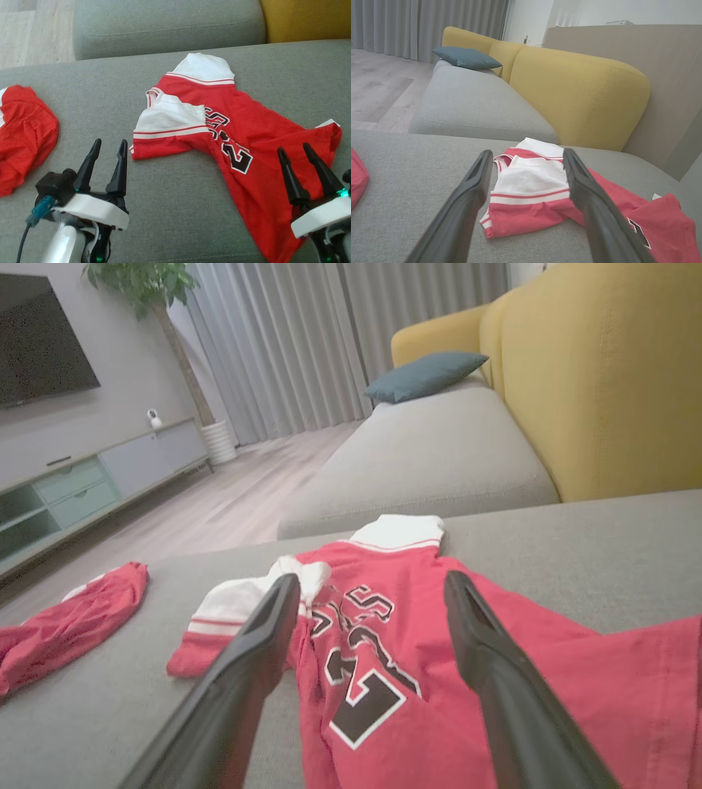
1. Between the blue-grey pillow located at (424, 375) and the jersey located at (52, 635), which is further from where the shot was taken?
The blue-grey pillow.
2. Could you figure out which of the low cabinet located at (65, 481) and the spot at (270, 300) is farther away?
Farther: the spot at (270, 300)
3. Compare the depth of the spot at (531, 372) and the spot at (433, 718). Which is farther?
I'd go with the spot at (531, 372).
